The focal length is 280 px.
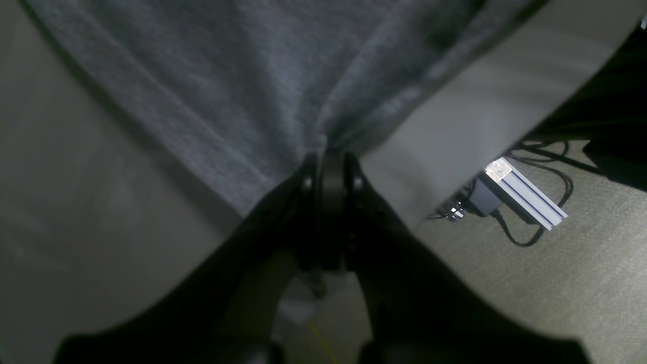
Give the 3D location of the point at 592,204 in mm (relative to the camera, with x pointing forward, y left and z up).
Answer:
(742, -722, -54)

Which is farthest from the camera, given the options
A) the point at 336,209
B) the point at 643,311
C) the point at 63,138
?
the point at 643,311

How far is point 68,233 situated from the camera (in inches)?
5.93

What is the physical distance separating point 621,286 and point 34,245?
1.20 m

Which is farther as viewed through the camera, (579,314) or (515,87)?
(579,314)

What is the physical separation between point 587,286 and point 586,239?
0.470ft

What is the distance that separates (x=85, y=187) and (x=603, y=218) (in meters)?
1.07

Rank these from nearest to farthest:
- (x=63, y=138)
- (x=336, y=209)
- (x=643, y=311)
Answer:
(x=336, y=209) → (x=63, y=138) → (x=643, y=311)

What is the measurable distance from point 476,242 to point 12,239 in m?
0.92

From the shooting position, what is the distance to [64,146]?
142 millimetres

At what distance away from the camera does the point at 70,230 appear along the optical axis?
0.493 feet

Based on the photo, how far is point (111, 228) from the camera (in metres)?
0.15

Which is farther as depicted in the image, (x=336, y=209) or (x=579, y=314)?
(x=579, y=314)

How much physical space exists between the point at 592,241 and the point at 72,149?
3.549ft

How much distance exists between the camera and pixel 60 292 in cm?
16.0

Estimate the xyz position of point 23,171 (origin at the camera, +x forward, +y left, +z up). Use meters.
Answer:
(0.145, 0.165, 0.007)

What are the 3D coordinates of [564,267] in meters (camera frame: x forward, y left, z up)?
(0.781, -0.677, -0.237)

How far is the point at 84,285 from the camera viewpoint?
0.510 ft

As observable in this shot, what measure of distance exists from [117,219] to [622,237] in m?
1.11

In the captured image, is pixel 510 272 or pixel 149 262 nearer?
pixel 149 262

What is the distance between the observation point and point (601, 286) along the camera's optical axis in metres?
0.77

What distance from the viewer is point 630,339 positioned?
78.1 cm

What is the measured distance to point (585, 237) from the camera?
2.489 feet
